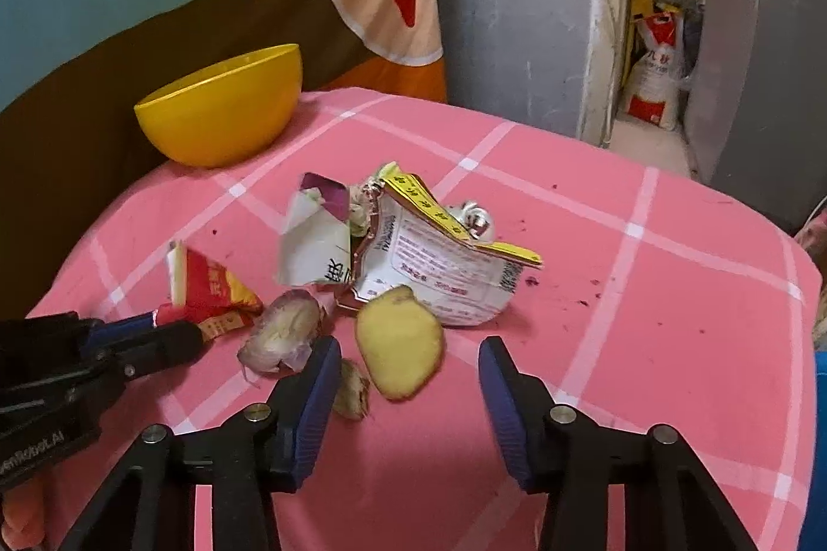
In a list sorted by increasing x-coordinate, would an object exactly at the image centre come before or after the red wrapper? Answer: after
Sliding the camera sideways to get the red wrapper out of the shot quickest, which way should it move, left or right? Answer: right
